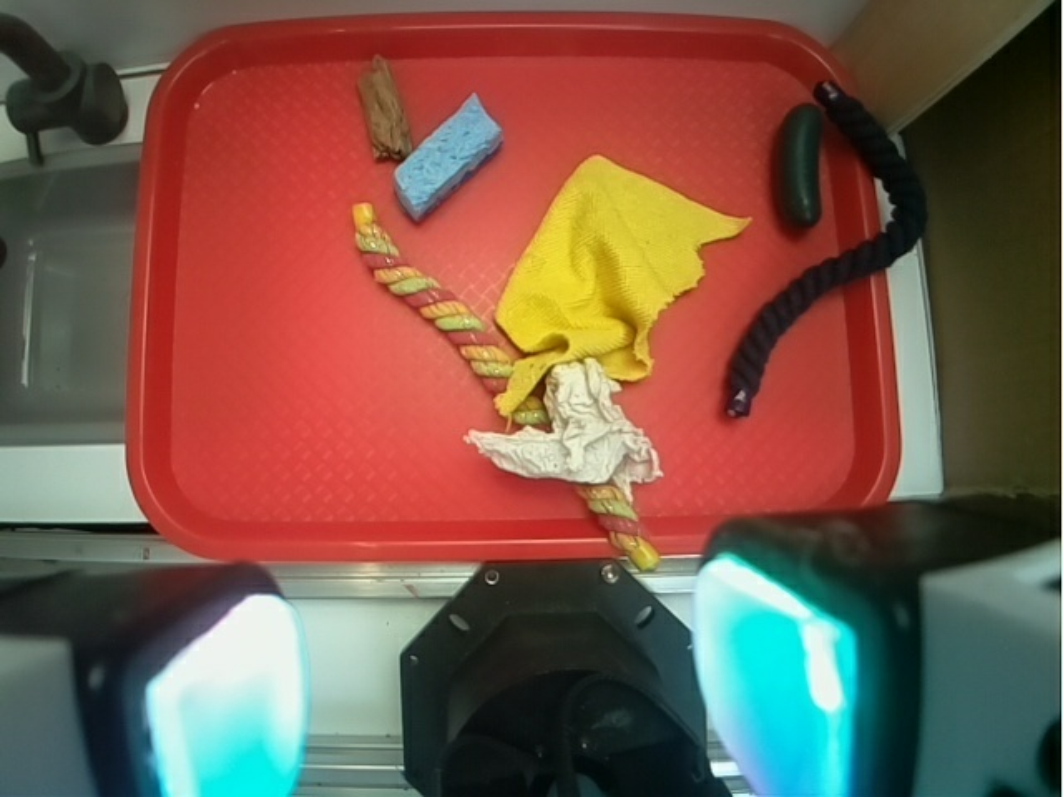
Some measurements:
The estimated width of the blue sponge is 0.028 m.
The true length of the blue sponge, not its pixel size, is 0.067 m.
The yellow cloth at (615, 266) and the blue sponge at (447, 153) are 0.106 m apart.
